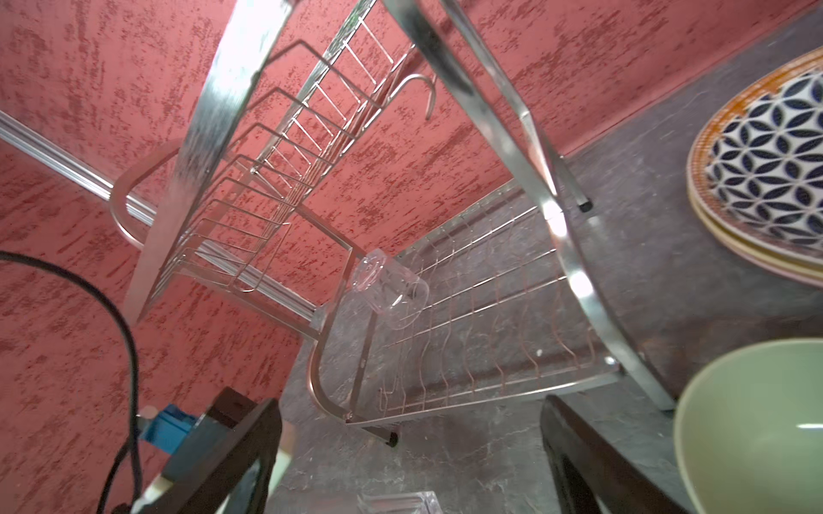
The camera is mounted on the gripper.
closer to TCP (the pale green bowl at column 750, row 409/the dish rack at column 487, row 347): the pale green bowl
